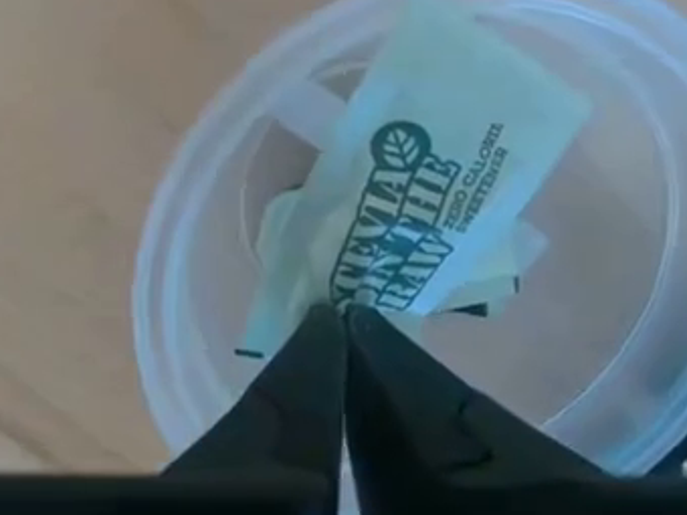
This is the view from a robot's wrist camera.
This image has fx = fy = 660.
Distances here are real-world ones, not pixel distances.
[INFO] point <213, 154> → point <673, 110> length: 0.108 m
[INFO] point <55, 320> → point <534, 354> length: 0.123 m
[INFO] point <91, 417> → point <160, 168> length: 0.067 m
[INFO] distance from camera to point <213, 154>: 0.142 m
